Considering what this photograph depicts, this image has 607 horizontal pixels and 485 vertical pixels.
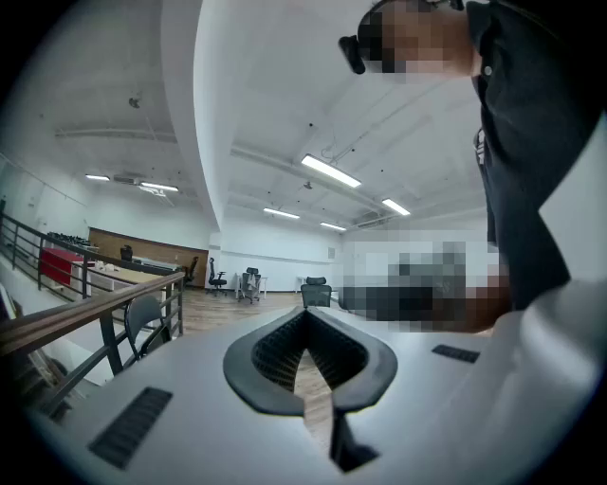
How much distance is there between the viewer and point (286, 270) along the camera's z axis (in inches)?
236.06

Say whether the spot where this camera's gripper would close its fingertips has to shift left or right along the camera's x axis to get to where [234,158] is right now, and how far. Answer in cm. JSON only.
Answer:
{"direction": "left", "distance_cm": 162.0}

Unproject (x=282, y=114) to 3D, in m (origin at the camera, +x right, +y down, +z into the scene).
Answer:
(-0.364, -2.128, 1.965)

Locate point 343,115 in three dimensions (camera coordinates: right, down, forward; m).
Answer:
(0.671, -2.074, 1.903)

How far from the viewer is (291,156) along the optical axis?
117.18 inches

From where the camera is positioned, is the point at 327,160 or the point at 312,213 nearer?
the point at 327,160

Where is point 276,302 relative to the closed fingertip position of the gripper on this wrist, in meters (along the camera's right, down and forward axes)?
(-0.876, 1.996, 4.204)

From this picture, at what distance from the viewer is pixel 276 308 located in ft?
12.262

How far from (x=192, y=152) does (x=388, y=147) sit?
10.887 ft

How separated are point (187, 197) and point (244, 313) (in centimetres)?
420.5

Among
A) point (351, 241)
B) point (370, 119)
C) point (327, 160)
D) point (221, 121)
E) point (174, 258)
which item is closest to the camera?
point (221, 121)

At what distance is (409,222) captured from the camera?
14.818ft

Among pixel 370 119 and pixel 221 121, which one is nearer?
pixel 221 121

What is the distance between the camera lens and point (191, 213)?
436.4 centimetres

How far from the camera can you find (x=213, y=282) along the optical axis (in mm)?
4085

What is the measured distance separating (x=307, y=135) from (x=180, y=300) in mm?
3320

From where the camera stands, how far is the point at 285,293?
5822 millimetres

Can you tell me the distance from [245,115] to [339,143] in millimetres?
1849

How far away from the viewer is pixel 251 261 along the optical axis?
209.85 inches

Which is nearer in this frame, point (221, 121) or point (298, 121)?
point (221, 121)

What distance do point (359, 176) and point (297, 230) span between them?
3.618m

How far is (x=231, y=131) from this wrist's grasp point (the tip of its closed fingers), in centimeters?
297.6

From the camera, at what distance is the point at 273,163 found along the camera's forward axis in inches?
118.73

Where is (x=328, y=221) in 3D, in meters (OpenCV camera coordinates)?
(1.050, -0.745, 5.925)

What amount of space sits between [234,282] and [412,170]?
6602 mm

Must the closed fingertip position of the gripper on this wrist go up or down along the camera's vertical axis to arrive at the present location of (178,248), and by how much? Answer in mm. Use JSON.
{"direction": "down", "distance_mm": 293}

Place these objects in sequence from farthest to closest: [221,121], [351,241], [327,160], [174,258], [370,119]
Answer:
[351,241], [174,258], [327,160], [370,119], [221,121]
